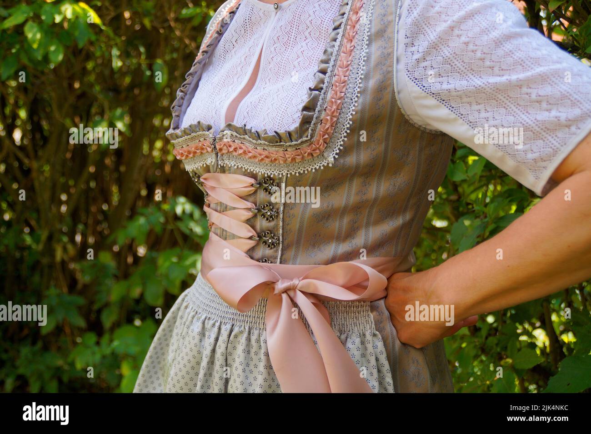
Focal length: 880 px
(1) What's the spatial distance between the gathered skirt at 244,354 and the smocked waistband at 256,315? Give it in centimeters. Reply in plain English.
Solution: A straight line from the gathered skirt at 244,354 to the smocked waistband at 256,315 would be 5.4 centimeters long.
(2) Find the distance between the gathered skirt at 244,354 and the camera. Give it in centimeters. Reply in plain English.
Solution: In camera coordinates, the gathered skirt at 244,354 has a depth of 118.2 centimeters.
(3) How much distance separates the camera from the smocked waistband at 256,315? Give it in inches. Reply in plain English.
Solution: From the lens, the smocked waistband at 256,315 is about 47.0 inches away.
